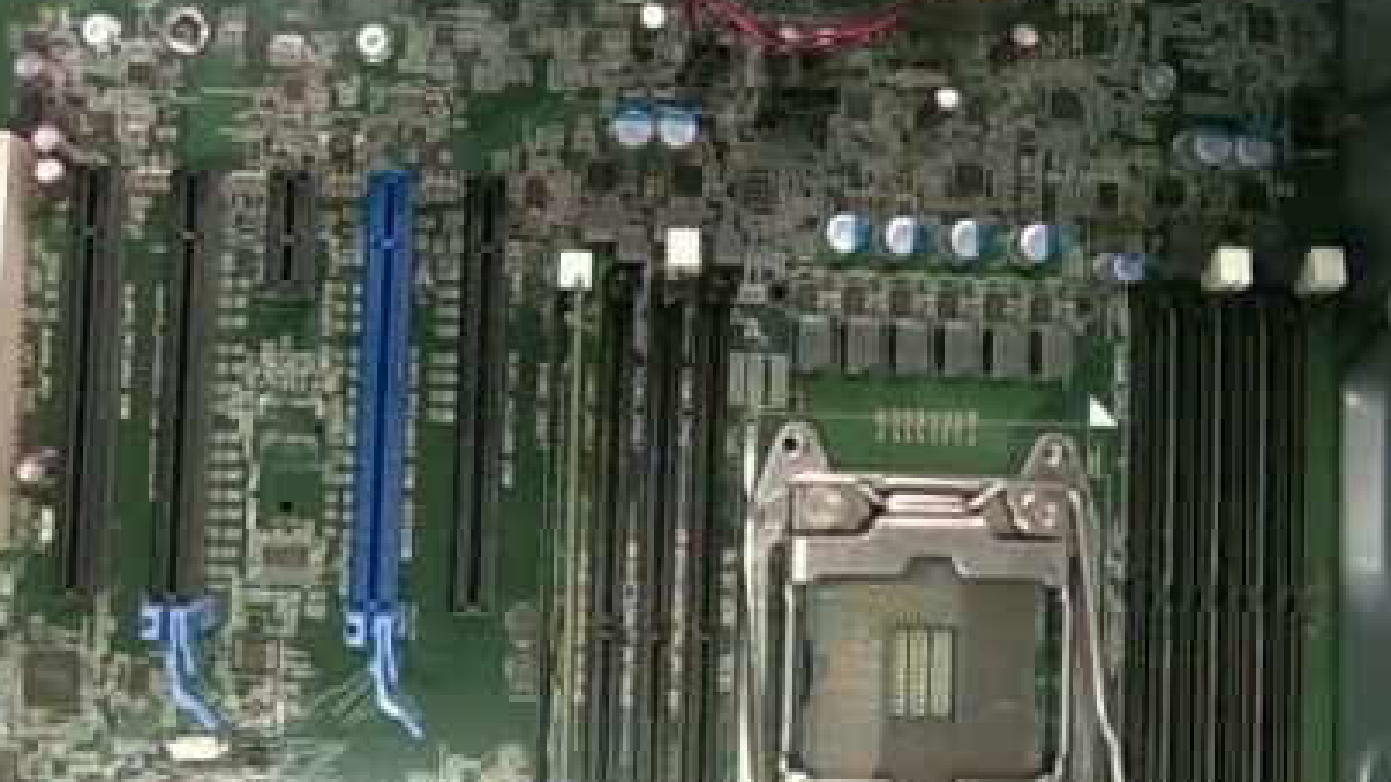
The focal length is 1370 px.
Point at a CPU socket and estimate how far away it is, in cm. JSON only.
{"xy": [925, 731], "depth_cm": 28.9}
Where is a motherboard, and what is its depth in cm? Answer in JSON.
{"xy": [403, 413], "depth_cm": 28.7}
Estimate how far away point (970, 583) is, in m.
0.290
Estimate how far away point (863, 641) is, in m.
0.289
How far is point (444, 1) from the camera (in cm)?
29.7
